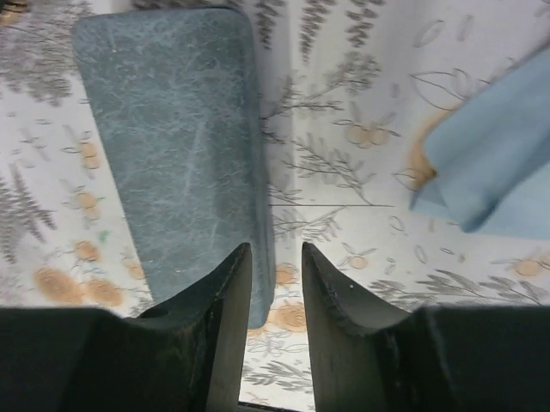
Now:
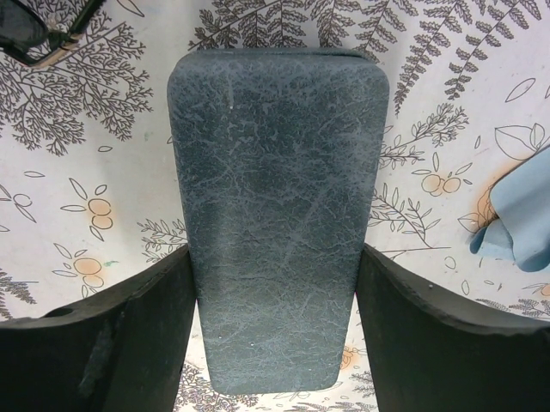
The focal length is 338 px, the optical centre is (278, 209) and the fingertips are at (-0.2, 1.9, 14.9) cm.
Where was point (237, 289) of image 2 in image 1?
[154, 214]
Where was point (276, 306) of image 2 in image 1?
[189, 234]
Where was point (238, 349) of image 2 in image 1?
[168, 275]
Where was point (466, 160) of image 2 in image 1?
[388, 110]
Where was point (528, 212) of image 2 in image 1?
[460, 166]
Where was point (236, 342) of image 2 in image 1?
[165, 267]
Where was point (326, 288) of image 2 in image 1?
[228, 219]
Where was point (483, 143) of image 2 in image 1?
[402, 92]
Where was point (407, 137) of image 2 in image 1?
[321, 87]
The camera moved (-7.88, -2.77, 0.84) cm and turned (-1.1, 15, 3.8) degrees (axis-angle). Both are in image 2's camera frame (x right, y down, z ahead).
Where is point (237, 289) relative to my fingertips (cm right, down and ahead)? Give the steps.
Match in image 1: (154, 214)
Lens distortion: small
With the camera's turn undone = (154, 214) rotated by (1.1, -15, -3.8) degrees = (41, 220)
Shift in x = 41 - 237 = -196 px
Pixels from centre = 41 - 278 = -237 px
Depth = (focal length × move right - pixels from centre × move ahead) / shift = (338 × (-7.88) - (-237) × 0.84) / (-196) = (-2663.44 - (-199.08)) / (-196) = -2464.36 / (-196) = 12.6 cm
Right of the camera = (x - centre x) × depth / focal length = (237 - 278) × 12.6 / 338 = -1.5 cm
Down from the camera = (y - centre y) × depth / focal length = (289 - 209) × 12.6 / 338 = 3.0 cm
Offset = (right, down, depth) - fingertips = (-1.5, 3.0, 12.6) - (-0.2, 1.9, 14.9) = (-1.3, 1.1, -2.3) cm
Would closing now pinch that exact spot? maybe
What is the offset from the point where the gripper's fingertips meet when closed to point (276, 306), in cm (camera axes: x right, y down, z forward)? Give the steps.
Match in image 1: (189, 234)
Lens distortion: small
With the camera's turn undone = (189, 234) rotated by (1.1, -15, -3.8) degrees = (87, 240)
Shift in x = 87 - 276 = -189 px
Pixels from centre = 87 - 278 = -191 px
Depth = (focal length × move right - pixels from centre × move ahead) / shift = (338 × (-7.88) - (-191) × 0.84) / (-189) = (-2663.44 - (-160.44)) / (-189) = -2503 / (-189) = 13.2 cm
Right of the camera = (x - centre x) × depth / focal length = (276 - 278) × 13.2 / 338 = -0.1 cm
Down from the camera = (y - centre y) × depth / focal length = (306 - 209) × 13.2 / 338 = 3.8 cm
Offset = (right, down, depth) - fingertips = (-0.1, 3.8, 13.2) - (-0.2, 1.9, 14.9) = (0.1, 1.9, -1.7) cm
Would closing now pinch that exact spot? maybe
